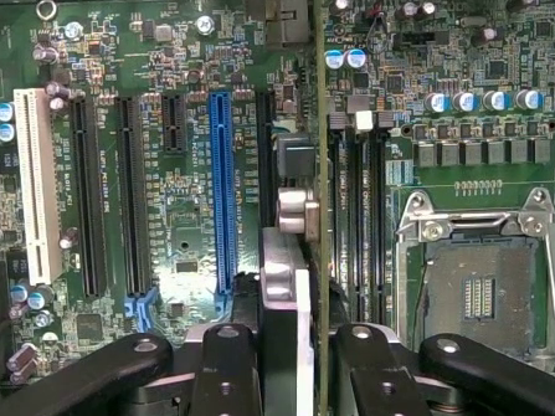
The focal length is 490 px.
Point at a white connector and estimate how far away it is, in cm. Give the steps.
Location: (32, 118)
Edges: (30, 89), (46, 284)
Span in the image = √((46 - 30)² + (284 - 89)²) = 196 px
Physical span ≈ 8.4 cm
Distance from the camera = focal length × physical span / span in the image = 490 × 8.4 / 196 = 21.0 cm
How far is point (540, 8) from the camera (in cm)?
21.4
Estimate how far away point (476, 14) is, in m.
0.21
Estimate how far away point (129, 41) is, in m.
0.21
